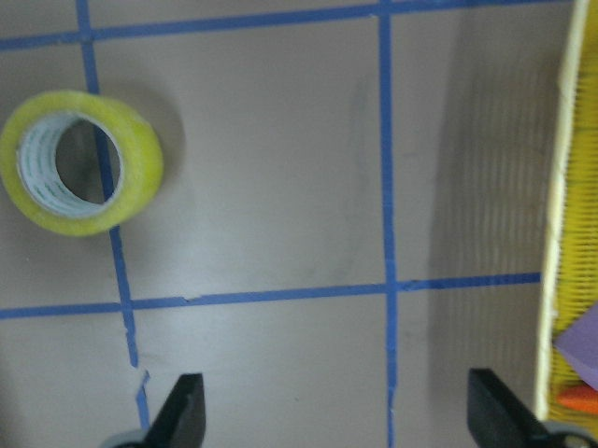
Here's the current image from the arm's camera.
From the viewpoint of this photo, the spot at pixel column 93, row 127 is 0.366 m away.
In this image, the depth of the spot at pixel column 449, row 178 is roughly 0.369 m.
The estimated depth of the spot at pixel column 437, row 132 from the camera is 0.360 m.
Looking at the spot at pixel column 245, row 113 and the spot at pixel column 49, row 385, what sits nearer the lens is the spot at pixel column 245, row 113.
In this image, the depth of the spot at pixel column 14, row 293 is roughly 0.400 m.
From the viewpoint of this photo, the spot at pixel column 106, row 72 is 0.356 m away.
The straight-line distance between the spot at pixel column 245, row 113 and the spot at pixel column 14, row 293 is 0.272 m.
